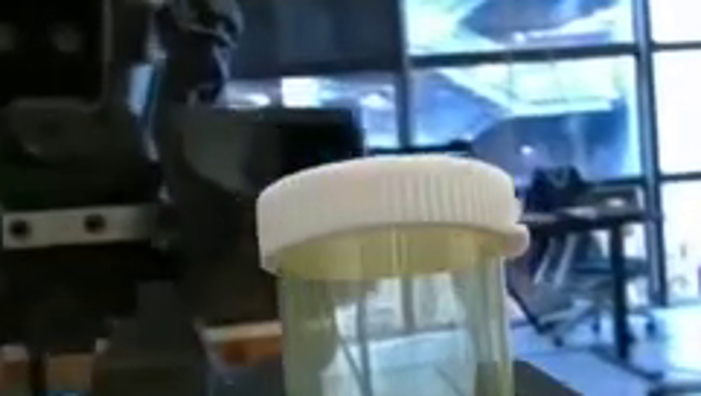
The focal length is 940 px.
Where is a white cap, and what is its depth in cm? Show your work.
Pixel: (402, 187)
Edges: (256, 216), (518, 201)
Size in the image = √((518 - 256)² + (216 - 201)²) = 262 px
Actual size ≈ 2.5 cm
Depth = focal length × actual size / size in the image = 940 × 2.5 / 262 = 9.0 cm
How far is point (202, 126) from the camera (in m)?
0.256
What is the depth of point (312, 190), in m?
0.089
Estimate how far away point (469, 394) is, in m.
0.087
